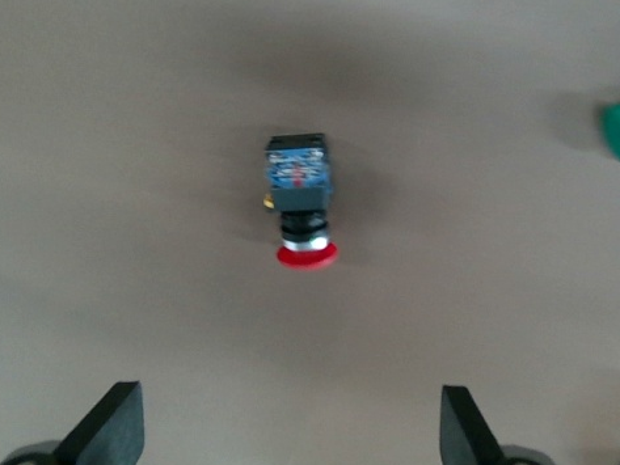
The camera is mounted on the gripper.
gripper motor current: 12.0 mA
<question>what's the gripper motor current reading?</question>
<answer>12.0 mA</answer>
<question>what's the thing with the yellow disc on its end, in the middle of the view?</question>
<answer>The disc on the end of that object is red, not yellow, and it looks like a push button switch.</answer>
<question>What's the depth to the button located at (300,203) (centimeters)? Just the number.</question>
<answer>29.6</answer>
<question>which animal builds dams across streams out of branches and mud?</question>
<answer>Beavers build dams out of branches and mud.</answer>
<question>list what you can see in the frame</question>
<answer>A push-button-like part with a blue and dark body, part of a green object at the right edge, two dark gripper fingers, and a plain pale surface.</answer>
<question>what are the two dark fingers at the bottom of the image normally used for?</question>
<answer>They're gripper fingers, used for grasping and holding objects.</answer>
